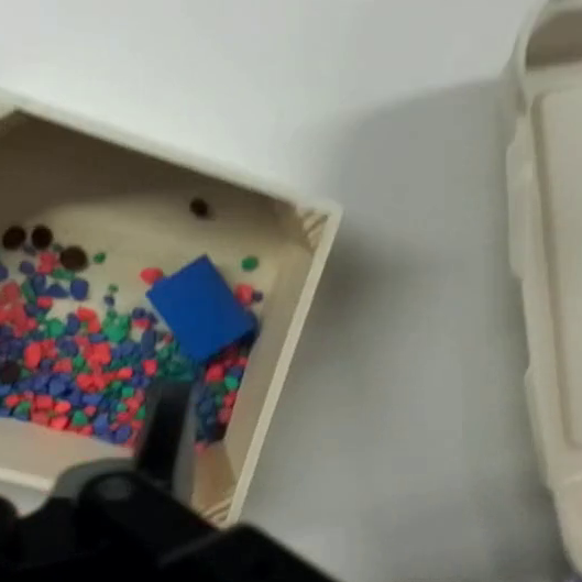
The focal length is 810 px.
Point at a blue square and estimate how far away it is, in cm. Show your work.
Location: (209, 322)
Edges: (177, 270), (225, 347)
Apparent size = sqrt((225 - 177)^2 + (347 - 270)^2) = 91 px
Real size: about 3.7 cm
Distance from the camera = focal length * real size / apparent size = 810 * 3.7 / 91 = 32.9 cm
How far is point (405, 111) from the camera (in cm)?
34.4
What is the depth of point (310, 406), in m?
0.36
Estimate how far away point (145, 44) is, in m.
0.32
